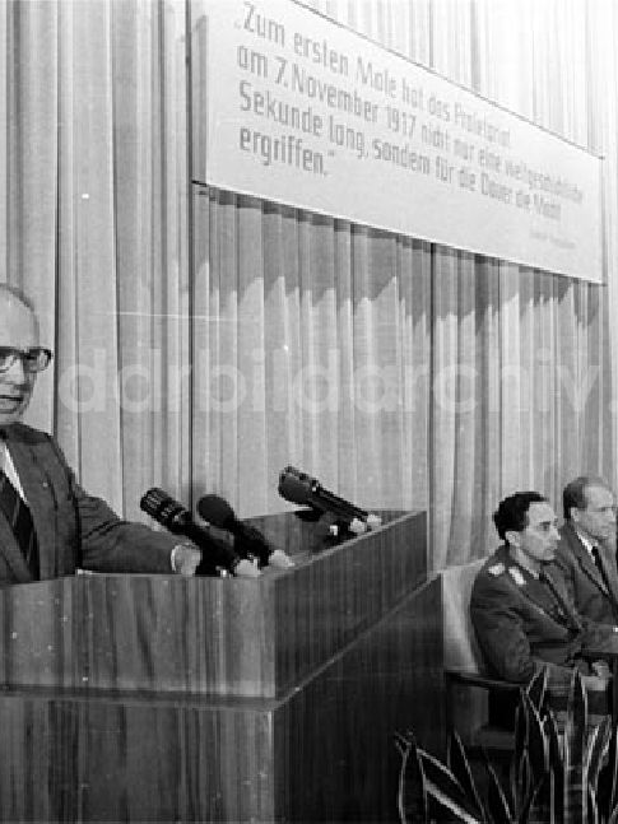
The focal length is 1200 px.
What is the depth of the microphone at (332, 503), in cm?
240.4
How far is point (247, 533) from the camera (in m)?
2.08
